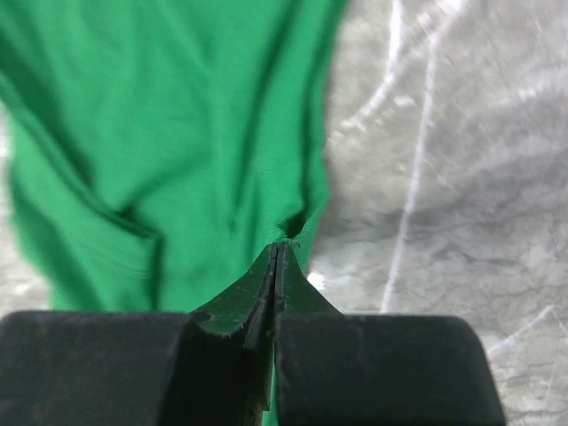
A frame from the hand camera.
> Distance of pixel 534,229 from the lens, in m?
About 0.179 meters
> Distance of pixel 82,97 from the lens, in m?
About 0.212 meters
> Distance of pixel 248,256 from the lens, in m?
About 0.200 meters
> Distance of pixel 442,259 from the lens, in m?
About 0.191 meters
> Distance of pixel 196,92 from the lens, in m?
About 0.198 meters
> Distance of pixel 23,277 from the lens, in m?
About 0.248 meters
> Give me the range from the camera to pixel 538,280. Measure in m.
About 0.183 meters
> Estimate, in the real 3D scene, the distance from pixel 23,277 to pixel 538,280. Measure in m.
About 0.330 meters
